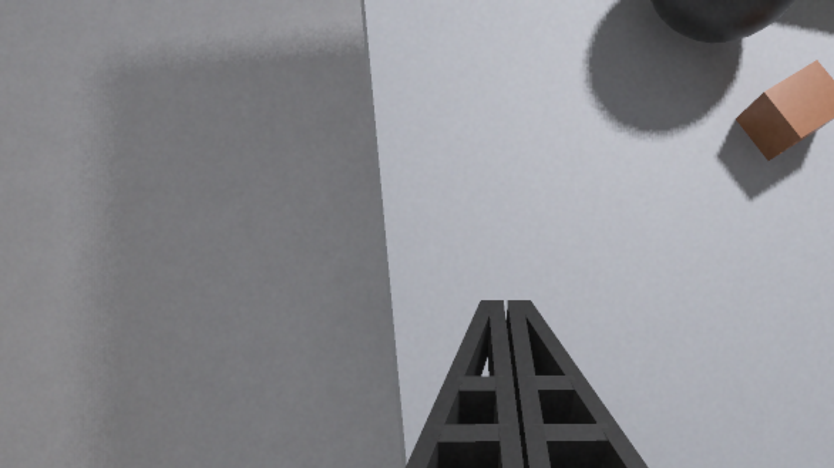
how much to nudge the hand left or right for the block near x=793, y=110
Report lengths in inches. Something like 5.2 in right.
How far forward of the tool tip is the block near x=793, y=110, along the tool axis? Report lengths in inches. I'd say 5.6 in.
5 in forward along the gripper axis — would that still leave it short of the surface at x=730, y=438? Answer yes or no. No.
State whether the surface at x=807, y=56 appears left or right of the gripper. Easy: right.
To grab the surface at x=820, y=57, do I steer left or right? Confirmed: right.
